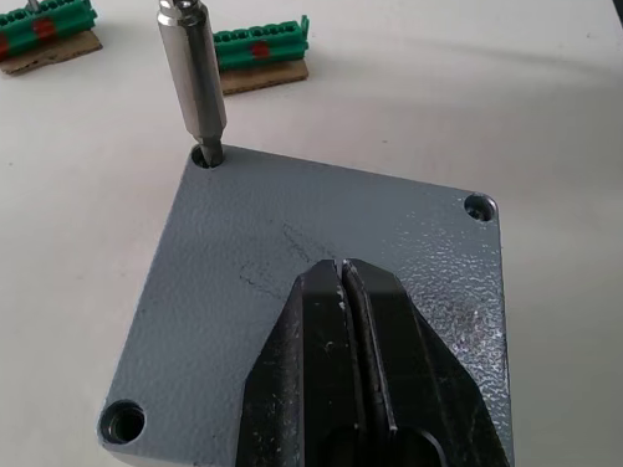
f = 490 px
The spot at pixel (387, 317) lies at roughly 78 mm from the camera.
The lid at pixel (230, 277) lies at roughly 102 mm from the camera.
As for the spot at pixel (309, 147) and the spot at pixel (51, 317), the farther away is the spot at pixel (309, 147).
The spot at pixel (351, 90) sits 219 mm from the camera.
Looking through the camera, the spot at pixel (488, 210) is about 120 mm away.
The spot at pixel (284, 185) and the spot at pixel (46, 323) differ in depth, and the closer of them is the spot at pixel (284, 185).
